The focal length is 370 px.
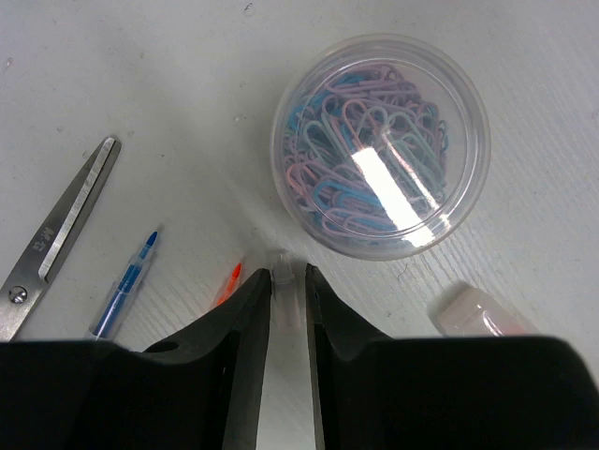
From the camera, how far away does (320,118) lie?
0.103m

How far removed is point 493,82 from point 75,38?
164 mm

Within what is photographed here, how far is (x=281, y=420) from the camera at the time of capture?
6.20 inches

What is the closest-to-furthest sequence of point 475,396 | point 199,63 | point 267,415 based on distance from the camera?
point 475,396, point 267,415, point 199,63

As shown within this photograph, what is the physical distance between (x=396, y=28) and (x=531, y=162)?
7.7cm

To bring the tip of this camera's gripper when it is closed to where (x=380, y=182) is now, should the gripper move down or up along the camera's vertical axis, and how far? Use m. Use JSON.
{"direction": "up", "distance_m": 0.032}

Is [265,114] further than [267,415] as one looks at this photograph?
Yes

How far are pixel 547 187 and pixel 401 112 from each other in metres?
0.091

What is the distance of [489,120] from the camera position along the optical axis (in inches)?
5.83

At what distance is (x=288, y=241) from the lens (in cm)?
15.0

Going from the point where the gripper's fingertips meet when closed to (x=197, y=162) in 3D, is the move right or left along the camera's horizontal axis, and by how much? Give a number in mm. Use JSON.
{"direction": "left", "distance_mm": 36}

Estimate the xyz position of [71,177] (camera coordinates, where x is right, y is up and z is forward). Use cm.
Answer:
(-9.1, 2.0, 14.4)

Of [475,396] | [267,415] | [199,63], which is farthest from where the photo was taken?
[199,63]

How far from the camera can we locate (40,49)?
0.456 feet

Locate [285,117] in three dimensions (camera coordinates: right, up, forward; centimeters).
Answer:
(-0.4, 3.0, 10.1)

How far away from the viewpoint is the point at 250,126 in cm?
14.5

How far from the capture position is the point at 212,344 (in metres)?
0.073

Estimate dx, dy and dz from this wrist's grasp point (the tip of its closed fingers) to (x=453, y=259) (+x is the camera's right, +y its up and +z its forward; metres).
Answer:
(0.068, 0.006, 0.004)

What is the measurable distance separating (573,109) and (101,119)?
189 millimetres

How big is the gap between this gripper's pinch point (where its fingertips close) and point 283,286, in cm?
0.6

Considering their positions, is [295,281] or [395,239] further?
[295,281]

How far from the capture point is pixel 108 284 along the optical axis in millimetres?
149

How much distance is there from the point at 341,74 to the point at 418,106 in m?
0.023

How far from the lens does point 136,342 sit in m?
0.152

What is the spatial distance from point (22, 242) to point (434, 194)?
155 millimetres

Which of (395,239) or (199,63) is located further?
(199,63)

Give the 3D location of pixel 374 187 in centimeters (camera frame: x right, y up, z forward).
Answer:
(2.1, 1.1, 10.5)
